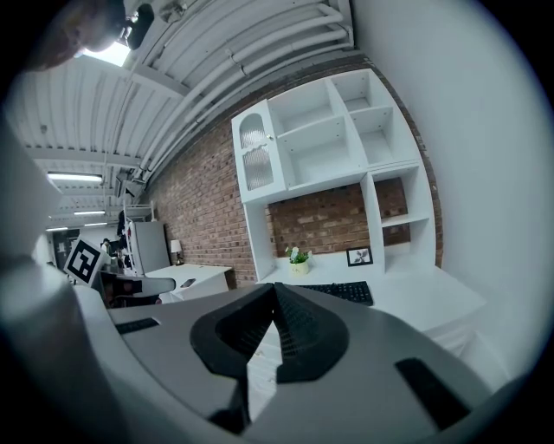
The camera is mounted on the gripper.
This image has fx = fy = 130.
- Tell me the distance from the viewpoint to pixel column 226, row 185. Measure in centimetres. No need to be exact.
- Roughly 126 centimetres.
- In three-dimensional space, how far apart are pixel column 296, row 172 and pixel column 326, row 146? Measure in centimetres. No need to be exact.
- Best guess: 28 centimetres.
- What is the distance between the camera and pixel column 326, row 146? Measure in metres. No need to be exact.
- 0.79 metres from the camera.
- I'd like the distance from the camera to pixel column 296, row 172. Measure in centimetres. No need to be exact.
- Estimated at 89 centimetres.
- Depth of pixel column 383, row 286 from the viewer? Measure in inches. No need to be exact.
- About 18 inches.
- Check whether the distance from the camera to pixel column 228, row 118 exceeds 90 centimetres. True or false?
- True.
